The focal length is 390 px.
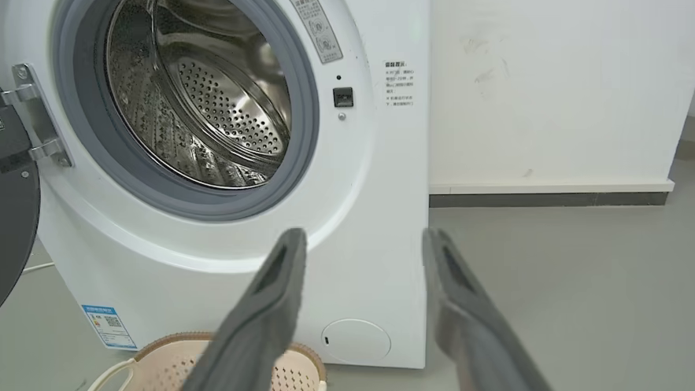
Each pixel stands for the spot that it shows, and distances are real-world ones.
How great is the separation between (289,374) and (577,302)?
1.976ft

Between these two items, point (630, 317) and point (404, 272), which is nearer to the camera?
point (404, 272)

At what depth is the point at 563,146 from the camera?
3.342 feet

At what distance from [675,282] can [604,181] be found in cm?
33.8

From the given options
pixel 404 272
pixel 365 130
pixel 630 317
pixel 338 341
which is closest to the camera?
pixel 365 130

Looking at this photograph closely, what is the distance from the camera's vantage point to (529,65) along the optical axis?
0.944 m

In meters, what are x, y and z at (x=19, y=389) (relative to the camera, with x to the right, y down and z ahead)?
(-0.638, 0.375, 0.719)

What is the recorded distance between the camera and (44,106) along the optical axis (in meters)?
0.523

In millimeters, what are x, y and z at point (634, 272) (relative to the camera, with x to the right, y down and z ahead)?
(641, 172, 832)

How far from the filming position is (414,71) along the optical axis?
412mm

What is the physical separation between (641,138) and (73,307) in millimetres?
1484

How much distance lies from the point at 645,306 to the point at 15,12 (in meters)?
1.131

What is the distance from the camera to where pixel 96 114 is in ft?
1.785

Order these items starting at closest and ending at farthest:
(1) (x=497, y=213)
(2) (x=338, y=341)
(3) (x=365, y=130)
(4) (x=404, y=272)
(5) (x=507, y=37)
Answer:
(3) (x=365, y=130) < (4) (x=404, y=272) < (2) (x=338, y=341) < (5) (x=507, y=37) < (1) (x=497, y=213)

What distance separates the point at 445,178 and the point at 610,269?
46.7cm

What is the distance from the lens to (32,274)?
106.7 cm

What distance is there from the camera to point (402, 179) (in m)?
0.473

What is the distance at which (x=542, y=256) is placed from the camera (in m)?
0.919

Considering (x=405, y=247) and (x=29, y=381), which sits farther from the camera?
(x=29, y=381)

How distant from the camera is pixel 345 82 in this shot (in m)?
0.446

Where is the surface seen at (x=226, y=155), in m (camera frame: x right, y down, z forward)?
(-0.262, -0.086, 0.847)

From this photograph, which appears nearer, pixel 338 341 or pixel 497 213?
pixel 338 341

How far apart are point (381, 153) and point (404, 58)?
4.27 inches
